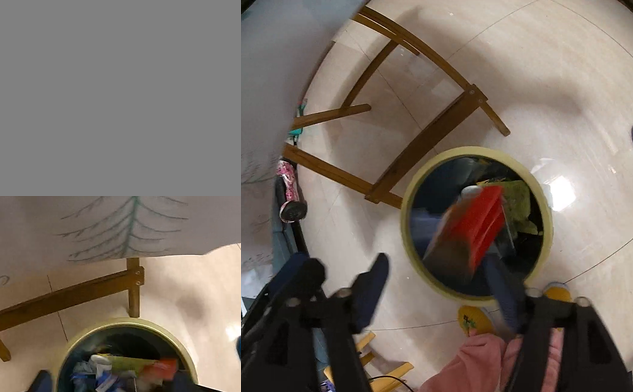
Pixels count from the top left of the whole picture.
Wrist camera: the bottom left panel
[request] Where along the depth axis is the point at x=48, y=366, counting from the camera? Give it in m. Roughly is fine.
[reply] 0.51 m
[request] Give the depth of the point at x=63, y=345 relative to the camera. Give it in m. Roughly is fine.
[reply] 0.54 m
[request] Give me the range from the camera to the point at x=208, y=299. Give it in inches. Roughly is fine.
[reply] 26 in
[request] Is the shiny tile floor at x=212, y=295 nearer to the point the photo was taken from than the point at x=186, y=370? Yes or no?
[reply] no
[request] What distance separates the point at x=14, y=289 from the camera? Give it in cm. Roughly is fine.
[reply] 57 cm
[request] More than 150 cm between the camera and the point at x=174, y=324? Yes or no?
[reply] no
